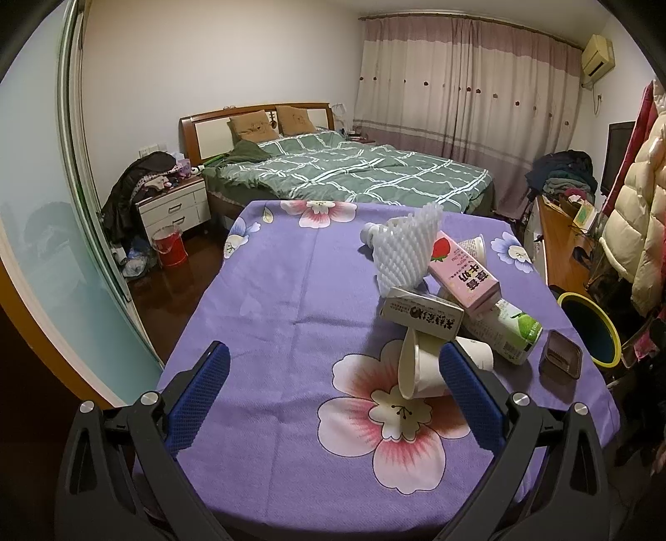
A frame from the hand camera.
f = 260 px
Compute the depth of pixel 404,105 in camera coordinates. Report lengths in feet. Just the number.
9.0
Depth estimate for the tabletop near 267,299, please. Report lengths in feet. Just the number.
1.1
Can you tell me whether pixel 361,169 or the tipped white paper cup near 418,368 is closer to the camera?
tipped white paper cup near 418,368
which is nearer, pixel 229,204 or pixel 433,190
pixel 433,190
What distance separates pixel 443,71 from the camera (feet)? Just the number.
7.1
